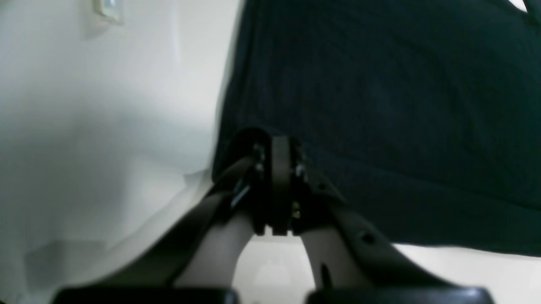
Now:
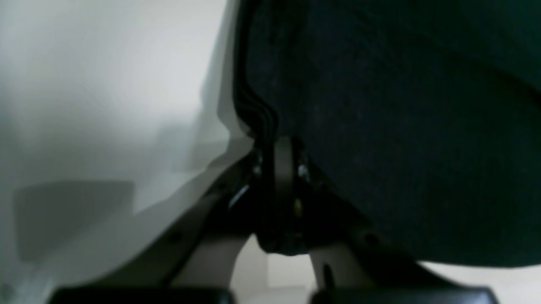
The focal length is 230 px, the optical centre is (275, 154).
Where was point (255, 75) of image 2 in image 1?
[227, 137]
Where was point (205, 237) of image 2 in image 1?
on the gripper
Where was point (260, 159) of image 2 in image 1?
on the gripper
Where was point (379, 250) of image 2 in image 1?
on the gripper
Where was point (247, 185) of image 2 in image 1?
on the gripper
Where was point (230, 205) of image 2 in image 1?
on the gripper
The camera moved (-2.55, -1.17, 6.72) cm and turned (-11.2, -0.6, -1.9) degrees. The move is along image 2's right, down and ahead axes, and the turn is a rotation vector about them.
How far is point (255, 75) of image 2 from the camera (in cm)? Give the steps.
Same point in image 1: (227, 137)
Lens distortion: small
Corrected for the turn = (227, 137) rotated by (11.2, 0.6, 1.9) degrees = (229, 89)
Disparity in x = 229 - 255 = -26 px
Pixels from centre = 229 - 275 = -46 px
Depth = (focal length * move right - pixels from centre * move ahead) / disparity = (230 * (-2.55) - (-46) * 6.72) / (-26) = (-586.5 - (-309.12)) / (-26) = -277.38 / (-26) = 10.7 cm
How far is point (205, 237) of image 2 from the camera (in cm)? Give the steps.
Same point in image 1: it moves with the camera, so can't triangulate
Depth by eye ~ 6.3 cm
